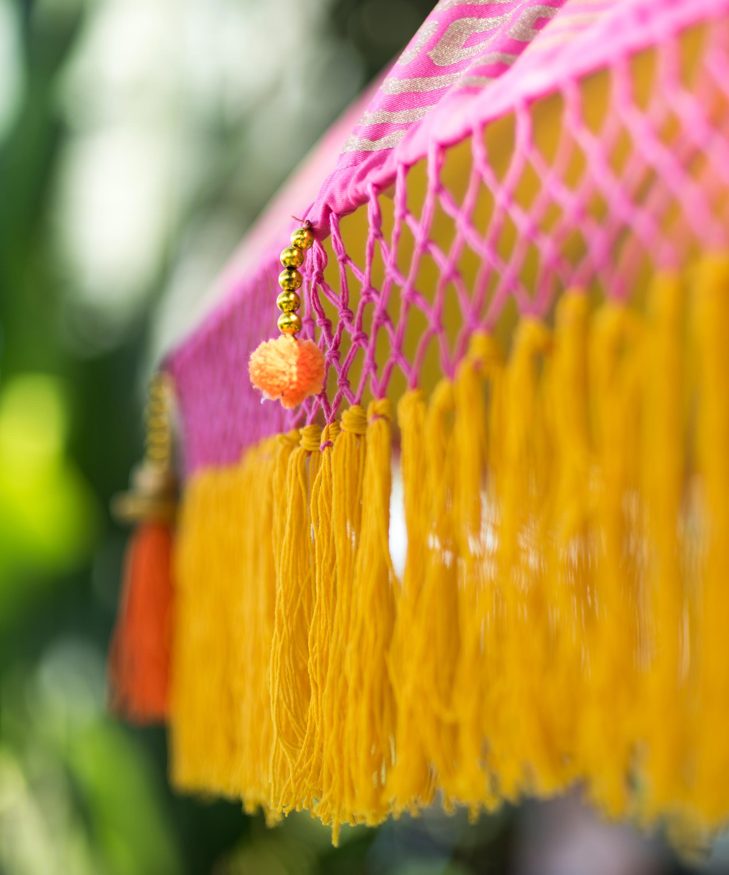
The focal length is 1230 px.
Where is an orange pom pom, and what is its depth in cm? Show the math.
Location: (287, 369)
Edges: (249, 364), (323, 375)
Size in pixels = √((323 − 249)² + (375 − 364)²) = 75 px
Real size ≈ 2.8 cm
Depth = focal length × real size / size in pixels = 1230 × 2.8 / 75 = 45.9 cm
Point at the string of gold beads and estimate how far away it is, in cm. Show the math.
Location: (292, 279)
Edges: (284, 333), (305, 221)
Size in pixels = √((305 − 284)² + (333 − 221)²) = 114 px
Real size ≈ 4.4 cm
Depth = focal length × real size / size in pixels = 1230 × 4.4 / 114 = 47.5 cm
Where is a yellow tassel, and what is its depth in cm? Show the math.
Location: (662, 554)
Edges: (667, 274), (667, 812)
Size in pixels = 812 − 274 = 538 px
Real size ≈ 15.8 cm
Depth = focal length × real size / size in pixels = 1230 × 15.8 / 538 = 36.1 cm
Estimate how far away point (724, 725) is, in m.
0.346
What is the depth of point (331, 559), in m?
0.457
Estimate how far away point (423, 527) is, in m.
0.420
